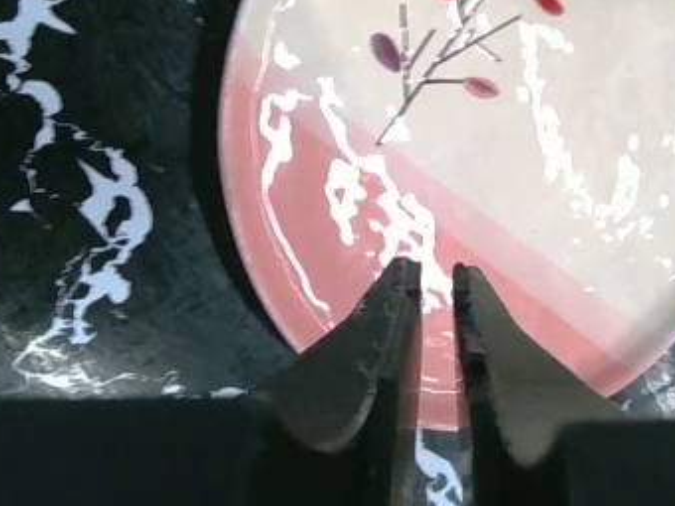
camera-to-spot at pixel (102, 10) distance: 8.0 inches
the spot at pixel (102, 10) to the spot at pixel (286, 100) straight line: 2.0 inches
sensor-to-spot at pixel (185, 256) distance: 9.0 inches
